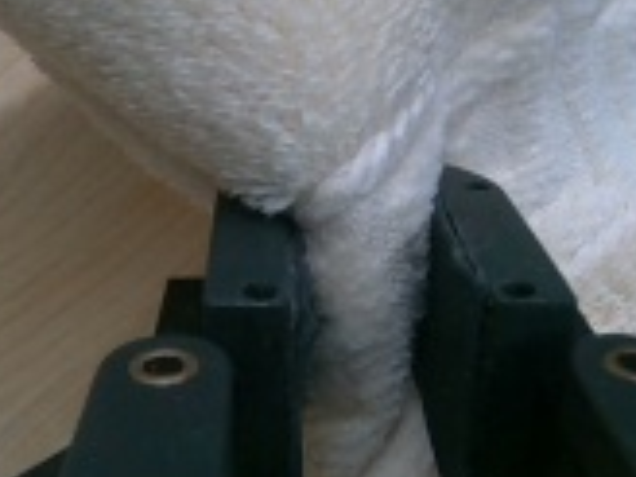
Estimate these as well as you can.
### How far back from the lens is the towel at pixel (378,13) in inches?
3.4

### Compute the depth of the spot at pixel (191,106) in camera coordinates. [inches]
3.2

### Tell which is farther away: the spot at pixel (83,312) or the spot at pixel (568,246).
spot at pixel (83,312)

